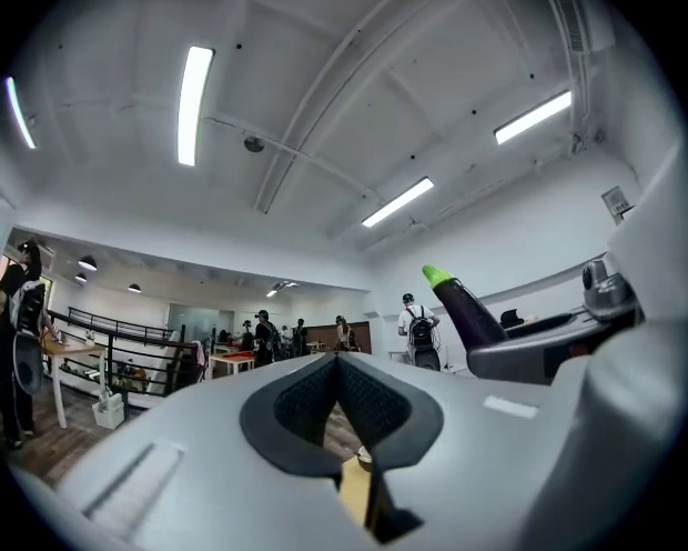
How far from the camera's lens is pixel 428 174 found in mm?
2421

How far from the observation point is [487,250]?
2.496 metres

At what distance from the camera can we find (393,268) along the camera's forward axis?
399.4cm

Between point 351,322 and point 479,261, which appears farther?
point 351,322

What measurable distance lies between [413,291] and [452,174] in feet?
7.923

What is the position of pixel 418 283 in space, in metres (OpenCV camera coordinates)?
(1.617, 0.183, 3.464)

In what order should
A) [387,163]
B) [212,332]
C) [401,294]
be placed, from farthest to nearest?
1. [212,332]
2. [401,294]
3. [387,163]

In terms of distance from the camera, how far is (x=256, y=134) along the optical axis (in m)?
1.250

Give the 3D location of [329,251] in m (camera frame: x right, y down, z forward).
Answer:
(-0.340, -0.544, 3.766)

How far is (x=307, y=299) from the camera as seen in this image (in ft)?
19.387

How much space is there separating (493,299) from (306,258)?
141.97 inches

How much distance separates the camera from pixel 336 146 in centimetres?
202.2

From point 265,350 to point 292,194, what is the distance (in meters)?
2.904

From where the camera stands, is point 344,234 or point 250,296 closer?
point 344,234

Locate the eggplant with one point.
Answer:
(469, 312)

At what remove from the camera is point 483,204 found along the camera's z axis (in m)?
2.555

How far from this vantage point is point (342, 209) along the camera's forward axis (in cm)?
326.6

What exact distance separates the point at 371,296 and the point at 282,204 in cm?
293.6
